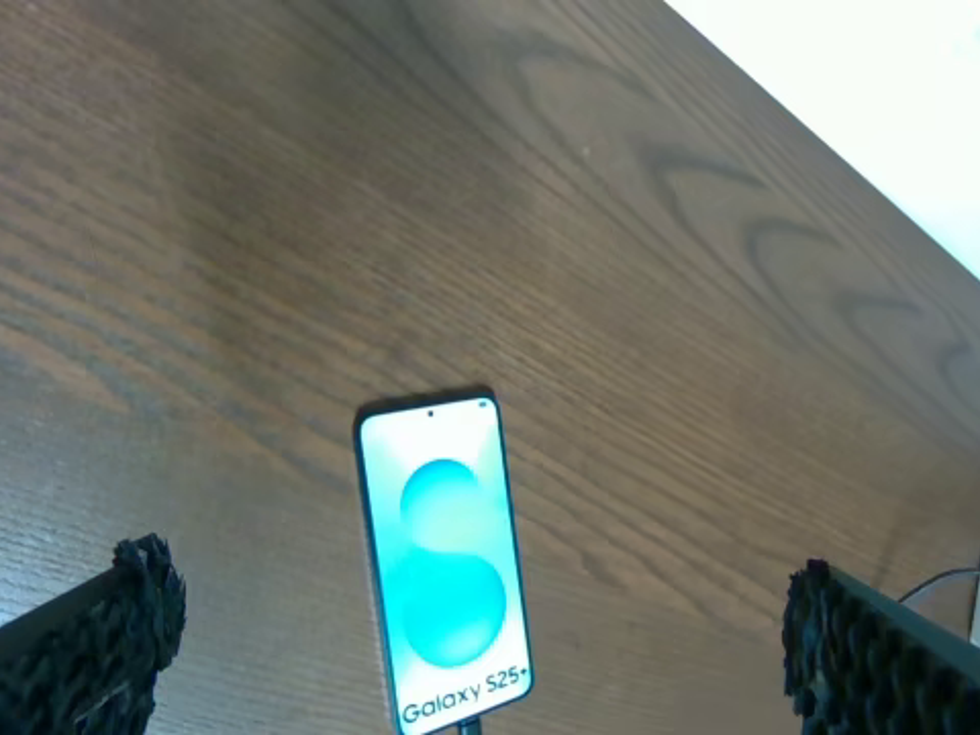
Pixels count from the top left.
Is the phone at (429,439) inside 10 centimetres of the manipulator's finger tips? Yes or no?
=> no
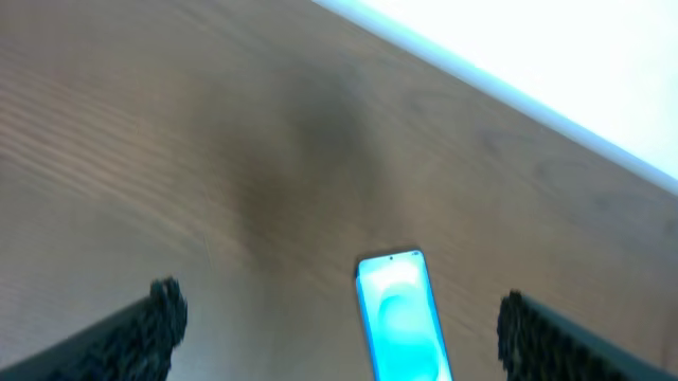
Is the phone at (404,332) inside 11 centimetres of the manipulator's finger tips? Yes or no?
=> no
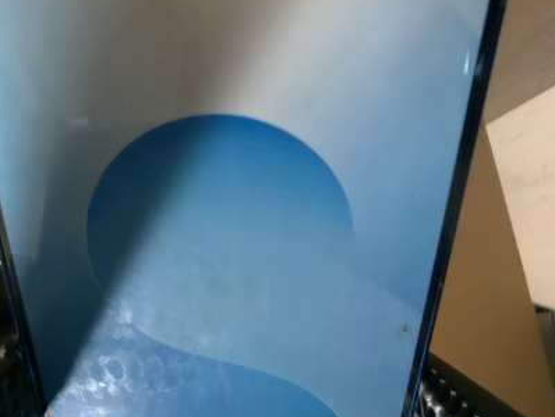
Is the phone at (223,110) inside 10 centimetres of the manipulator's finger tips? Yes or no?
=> yes
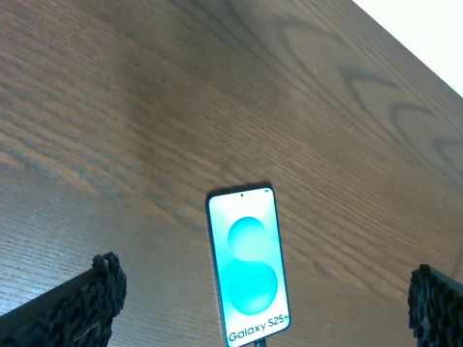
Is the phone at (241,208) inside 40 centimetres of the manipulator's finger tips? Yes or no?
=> yes
